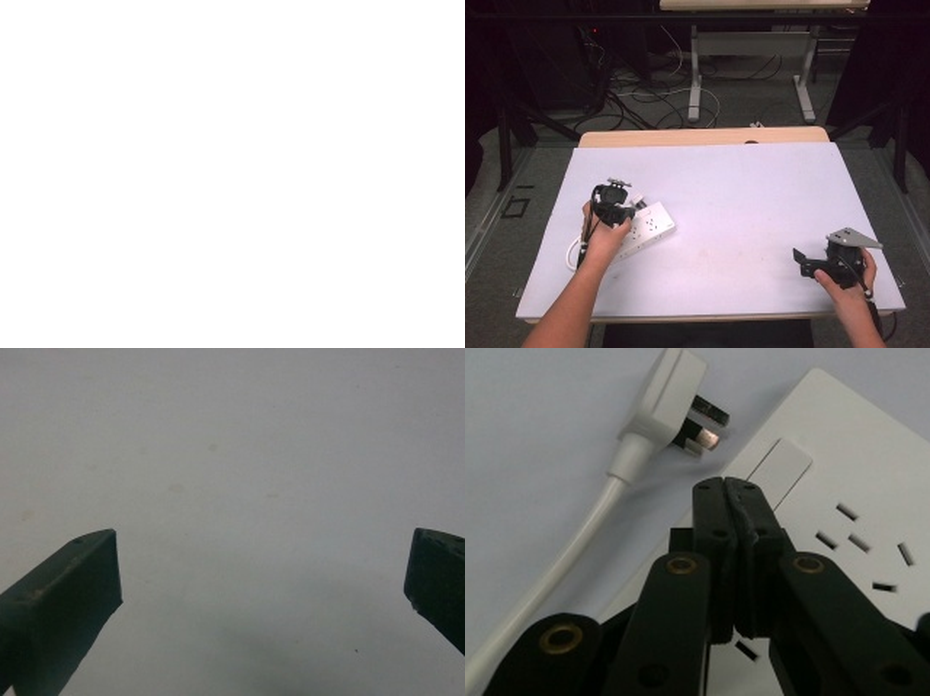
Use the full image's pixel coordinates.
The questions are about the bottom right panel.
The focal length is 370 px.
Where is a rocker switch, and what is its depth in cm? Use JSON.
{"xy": [783, 469], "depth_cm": 12.9}
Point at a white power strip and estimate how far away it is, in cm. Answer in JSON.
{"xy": [881, 539], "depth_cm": 12.4}
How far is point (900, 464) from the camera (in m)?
0.131
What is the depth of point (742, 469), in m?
0.129
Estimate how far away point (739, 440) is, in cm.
15.9
